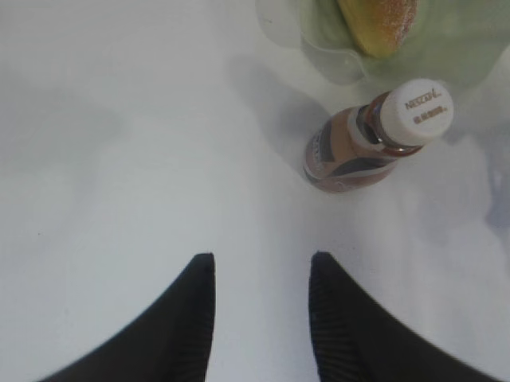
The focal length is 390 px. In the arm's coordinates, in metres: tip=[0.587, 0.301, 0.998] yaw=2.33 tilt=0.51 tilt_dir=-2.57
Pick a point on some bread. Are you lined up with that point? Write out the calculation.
Bread: pixel (379, 24)
Going straight down, the gripper lands at: (232, 247)
Gap right in the image ~ 0.115 m
Gap up in the image ~ 0.183 m
Image right, in the arm's axes = (cos(yaw), sin(yaw)) = (cos(2.33), sin(2.33)) = (-0.688, 0.725)
Image up, in the arm's axes = (-sin(yaw), cos(yaw)) = (-0.725, -0.688)
Move = gap right * image right + gap up * image up = 0.115 * (-0.688, 0.725) + 0.183 * (-0.725, -0.688) = (-0.212, -0.043) m
New position = tip + move = (0.587, 0.301) + (-0.212, -0.043) = (0.375, 0.258) m
Length of the move = sqrt((-0.212)**2 + (-0.043)**2) = 0.216 m
Lined up (within 0.02 m)? 0.216 >= 0.02, so no
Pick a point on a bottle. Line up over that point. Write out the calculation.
Bottle: pixel (356, 149)
Going straight down, the gripper lands at: (232, 247)
Gap right in the image ~ 0.072 m
Gap up in the image ~ 0.067 m
Image right, in the arm's axes = (cos(yaw), sin(yaw)) = (cos(2.33), sin(2.33)) = (-0.688, 0.725)
Image up, in the arm's axes = (-sin(yaw), cos(yaw)) = (-0.725, -0.688)
Move = gap right * image right + gap up * image up = 0.072 * (-0.688, 0.725) + 0.067 * (-0.725, -0.688) = (-0.098, 0.006) m
New position = tip + move = (0.587, 0.301) + (-0.098, 0.006) = (0.489, 0.307) m
Length of the move = sqrt((-0.098)**2 + 0.006**2) = 0.098 m
Lined up to begin with (within 0.02 m)? 0.098 >= 0.02, so no
